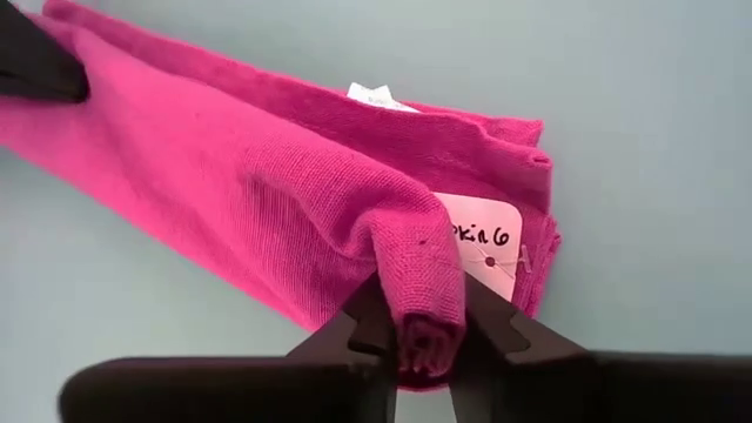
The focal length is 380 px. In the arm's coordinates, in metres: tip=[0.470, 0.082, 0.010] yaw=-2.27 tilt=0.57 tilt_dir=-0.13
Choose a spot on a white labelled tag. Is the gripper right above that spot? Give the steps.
White labelled tag: pixel (484, 244)
Going straight down, the gripper lands at: (428, 275)
Offset right in the image ≈ 0.019 m
Offset up in the image ≈ 0.010 m
Image right, in the arm's axes = (cos(yaw), sin(yaw)) = (cos(-2.27), sin(-2.27)) = (-0.644, -0.765)
Image up, in the arm's axes = (-sin(yaw), cos(yaw)) = (0.765, -0.644)
Move = offset right × image right + offset up × image up = 0.019 × (-0.644, -0.765) + 0.010 × (0.765, -0.644) = (-0.005, -0.021) m
Target = tip + move = (0.470, 0.082) + (-0.005, -0.021) = (0.465, 0.061) m
Distance to move = √((-0.005)² + (-0.021)²) = 0.022 m
Lined up (within 0.02 m)? 0.022 ≥ 0.02, so no
